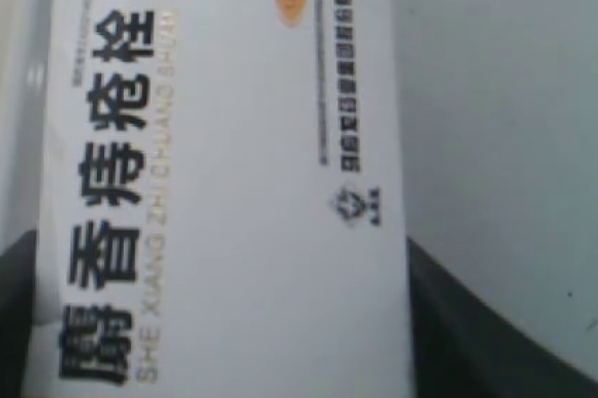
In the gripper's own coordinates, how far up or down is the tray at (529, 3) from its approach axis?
0.027 m up

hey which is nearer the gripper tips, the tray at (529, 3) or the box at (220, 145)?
box

